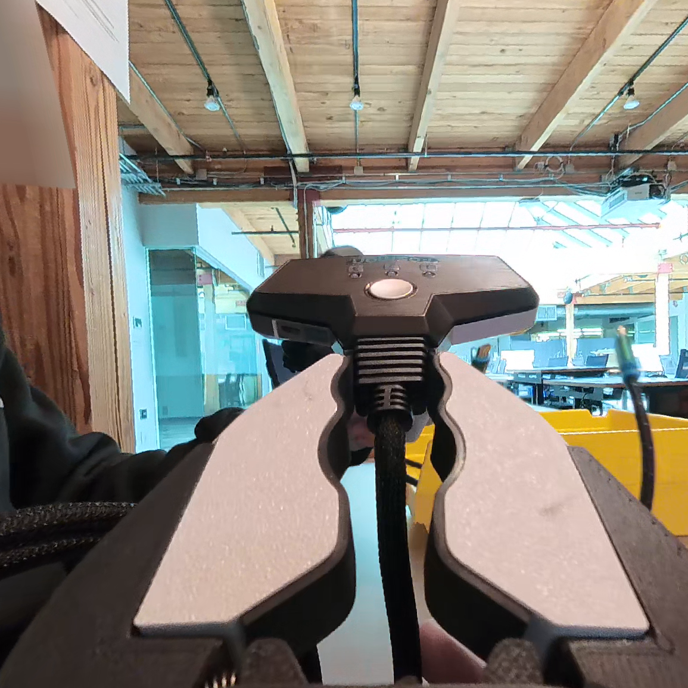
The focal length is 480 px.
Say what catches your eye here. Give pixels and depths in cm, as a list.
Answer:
- black HDMI switch (392, 299): 15.4 cm

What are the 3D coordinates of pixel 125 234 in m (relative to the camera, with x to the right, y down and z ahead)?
(-2.201, -1.077, 5.401)

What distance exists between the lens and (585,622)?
0.187ft

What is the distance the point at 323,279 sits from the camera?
0.171 m

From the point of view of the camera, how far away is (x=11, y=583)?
1.009 feet

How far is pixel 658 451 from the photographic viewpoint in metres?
0.394

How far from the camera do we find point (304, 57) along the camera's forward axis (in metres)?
4.160

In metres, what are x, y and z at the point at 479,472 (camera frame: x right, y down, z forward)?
(0.025, 0.024, 0.084)

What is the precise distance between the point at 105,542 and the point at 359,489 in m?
0.583

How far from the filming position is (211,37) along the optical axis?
3.939 meters

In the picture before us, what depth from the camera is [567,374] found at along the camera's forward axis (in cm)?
434.9

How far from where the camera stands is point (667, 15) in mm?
3546
